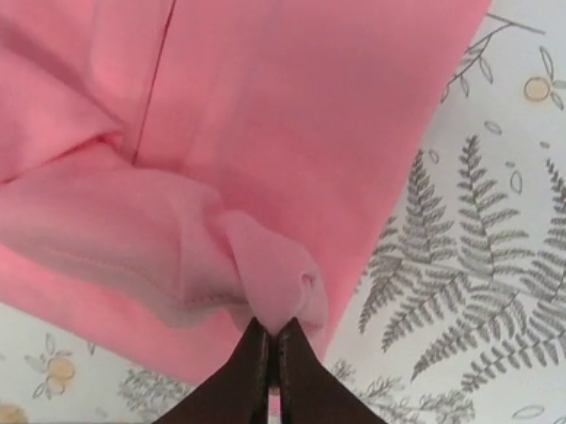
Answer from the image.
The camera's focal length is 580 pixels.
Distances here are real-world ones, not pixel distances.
**How far is the spot at pixel (273, 340) to the spot at pixel (196, 37)? Reply in plain English.**
My estimate is 4.9 inches.

**What's nearer the camera in this picture, the spot at pixel (155, 392) or the spot at pixel (396, 131)? Reply in plain English.**
The spot at pixel (396, 131), I think.

**I need to know: is the spot at pixel (372, 385) over 5 inches from the camera?**
yes

**How far is the spot at pixel (273, 340) from me, looking through this camera? Reply in plain English.**
I'd say 4.9 inches.

**What depth would a depth sensor at the camera report for the spot at pixel (66, 308)? Reply in plain English.**
Roughly 8.4 inches.

**Tell me the distance from the viewpoint to the spot at pixel (556, 423). Reply in plain English.**
About 9.2 inches from the camera.

**How long would a straight line from the spot at pixel (396, 131) to the spot at pixel (556, 423) be? Reply in plain English.**
Somewhere around 5.6 inches.

**I'd like the distance from the camera to the spot at pixel (196, 37). Reply in plain English.**
The depth is 8.2 inches.

